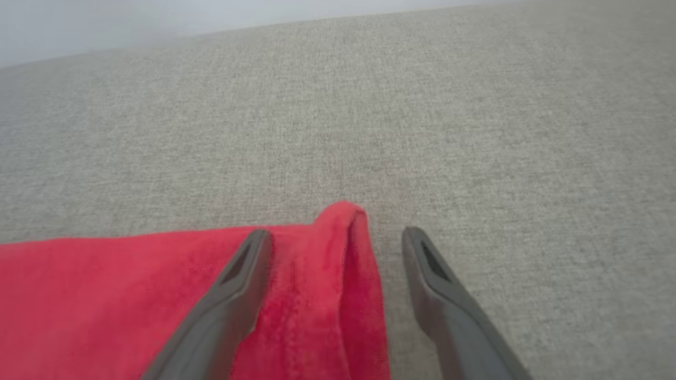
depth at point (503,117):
138 mm
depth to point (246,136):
146 mm
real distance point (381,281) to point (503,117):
90 mm
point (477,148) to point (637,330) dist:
77 mm
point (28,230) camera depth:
123 mm
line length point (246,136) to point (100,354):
94 mm
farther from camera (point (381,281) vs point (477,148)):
point (477,148)
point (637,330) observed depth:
81 mm
